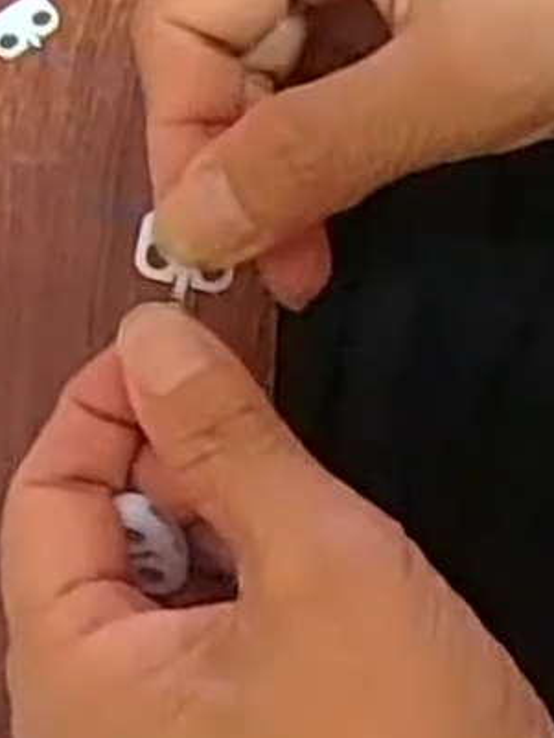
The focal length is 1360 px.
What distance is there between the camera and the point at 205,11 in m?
0.24

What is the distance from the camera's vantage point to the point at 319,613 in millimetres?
205

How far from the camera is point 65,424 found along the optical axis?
0.809 ft

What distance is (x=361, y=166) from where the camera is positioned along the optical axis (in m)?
0.22

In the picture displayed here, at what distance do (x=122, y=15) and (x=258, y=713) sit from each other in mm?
198

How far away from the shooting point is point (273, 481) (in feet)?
0.71

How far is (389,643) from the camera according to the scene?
0.20 meters

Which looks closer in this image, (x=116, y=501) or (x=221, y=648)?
(x=221, y=648)

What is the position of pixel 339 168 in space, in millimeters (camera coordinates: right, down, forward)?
(10, -33, 223)

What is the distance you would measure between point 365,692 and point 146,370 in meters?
0.07

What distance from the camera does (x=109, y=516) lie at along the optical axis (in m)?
0.24

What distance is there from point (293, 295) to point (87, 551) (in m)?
0.06

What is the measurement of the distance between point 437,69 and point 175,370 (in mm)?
69

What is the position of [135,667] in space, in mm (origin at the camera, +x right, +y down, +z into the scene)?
(-22, 46, 216)

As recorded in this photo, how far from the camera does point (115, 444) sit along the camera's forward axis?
247 millimetres

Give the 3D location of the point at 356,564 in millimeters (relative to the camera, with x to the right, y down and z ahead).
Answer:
(11, 28, 208)

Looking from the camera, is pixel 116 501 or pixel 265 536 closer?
pixel 265 536

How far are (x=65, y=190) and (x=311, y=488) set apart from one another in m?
0.14

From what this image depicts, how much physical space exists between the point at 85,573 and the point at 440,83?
10.0 centimetres

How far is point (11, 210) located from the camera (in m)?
0.33
